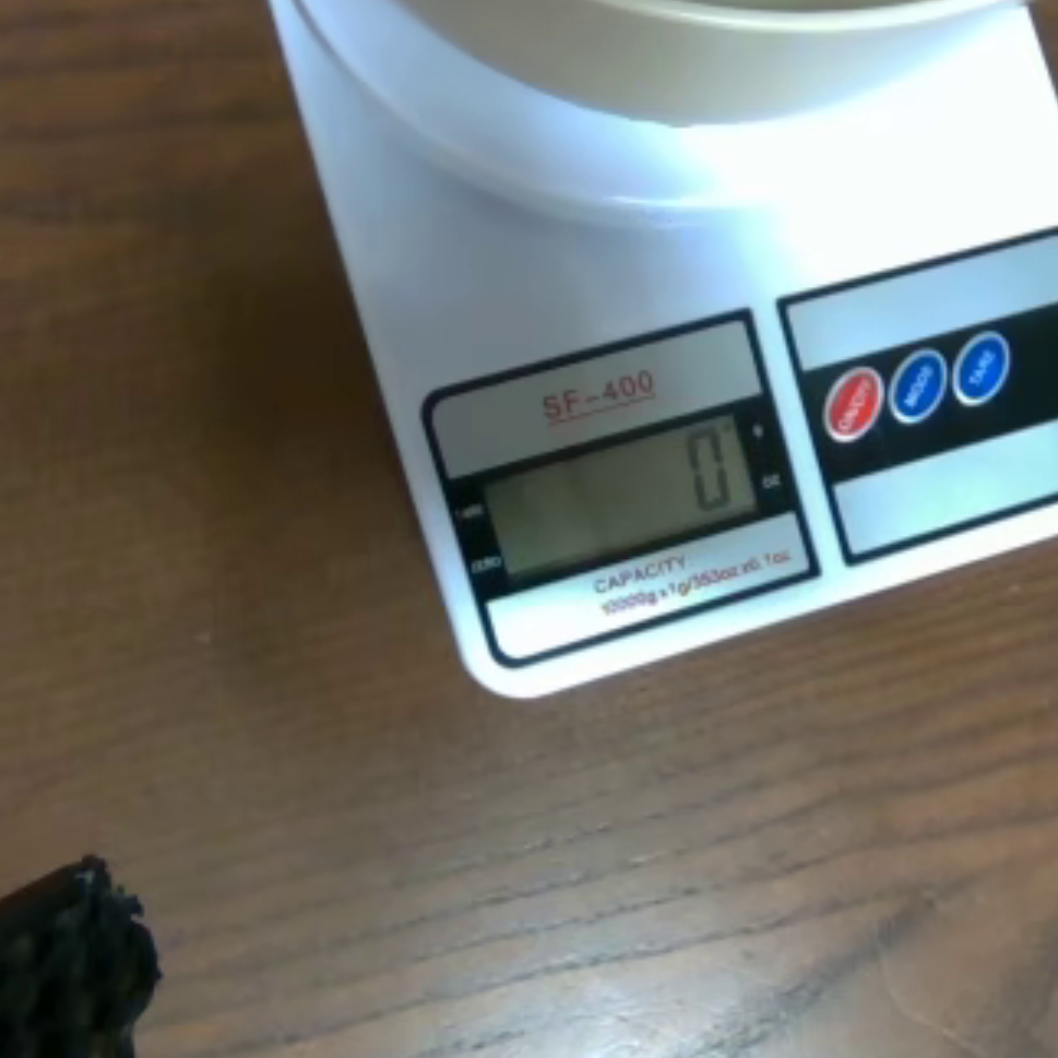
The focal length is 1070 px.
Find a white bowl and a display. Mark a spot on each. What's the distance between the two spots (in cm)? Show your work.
White bowl: pixel (653, 57), depth ≈ 14.0 cm
Display: pixel (617, 499), depth ≈ 20.8 cm
Gap in the image plane ≈ 5.4 cm
Depth gap = 20.8 - 14.0 = 6.8 cm
Straight-line distance = sqrt(gap in the image plane^2 + depth gap^2) = sqrt(5.4^2 + 6.8^2) = 8.7 cm
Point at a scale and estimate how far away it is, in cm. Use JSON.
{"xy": [748, 335], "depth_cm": 21.2}
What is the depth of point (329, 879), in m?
0.213
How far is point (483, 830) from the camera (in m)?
0.217
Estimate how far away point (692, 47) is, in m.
0.137
